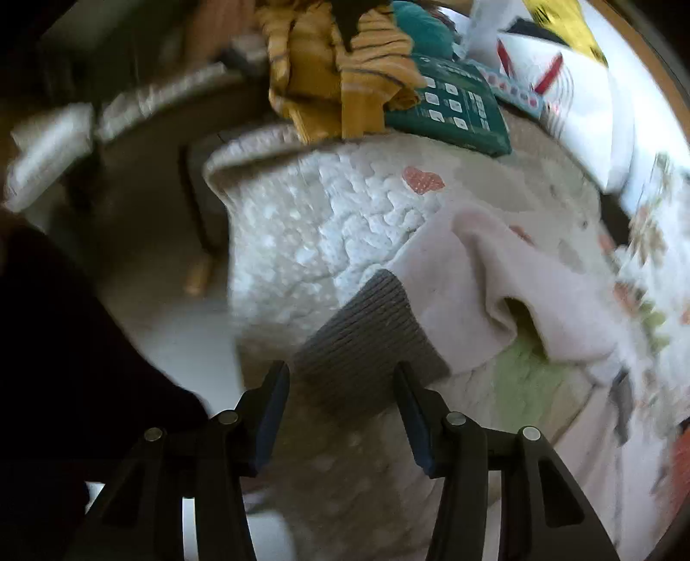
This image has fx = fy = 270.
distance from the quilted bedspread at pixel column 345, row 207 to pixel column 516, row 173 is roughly 309mm
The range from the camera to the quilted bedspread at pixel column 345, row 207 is 179mm.
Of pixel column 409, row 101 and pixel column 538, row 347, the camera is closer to pixel column 538, row 347.
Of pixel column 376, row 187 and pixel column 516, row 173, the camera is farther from pixel column 516, row 173.
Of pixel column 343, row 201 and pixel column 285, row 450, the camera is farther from pixel column 343, row 201.
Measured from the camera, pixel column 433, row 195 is 196mm away.
